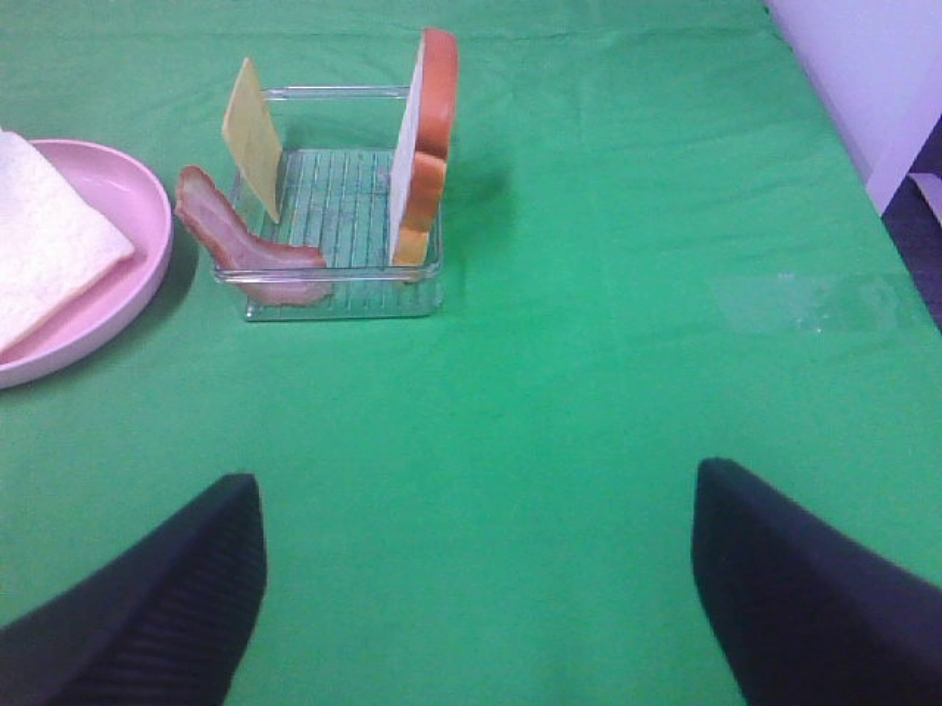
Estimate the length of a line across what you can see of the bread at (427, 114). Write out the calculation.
Real size ≈ 14.0 cm
Endpoints: (404, 263), (441, 30)
Apparent size = √((441 − 404)² + (263 − 30)²) = 236 px
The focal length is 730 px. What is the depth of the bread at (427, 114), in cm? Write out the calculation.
Depth = focal length × real size / apparent size = 730 × 14.0 / 236 = 43.3 cm
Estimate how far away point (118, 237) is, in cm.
47.9
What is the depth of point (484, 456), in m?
0.402
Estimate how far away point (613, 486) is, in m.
0.393
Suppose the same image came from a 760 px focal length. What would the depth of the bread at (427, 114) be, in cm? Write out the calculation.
Depth = focal length × real size / apparent size = 760 × 14.0 / 236 = 45.1 cm
